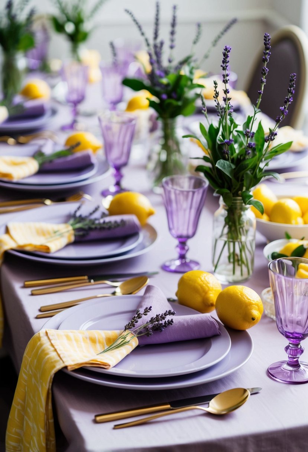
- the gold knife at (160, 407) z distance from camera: 1.1 m
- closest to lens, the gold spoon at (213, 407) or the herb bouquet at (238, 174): the gold spoon
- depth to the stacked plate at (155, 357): 1.2 m
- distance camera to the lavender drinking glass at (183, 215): 1.5 m
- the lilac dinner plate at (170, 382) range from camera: 1.2 m
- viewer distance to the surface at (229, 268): 1.5 m
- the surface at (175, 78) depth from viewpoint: 1.8 m
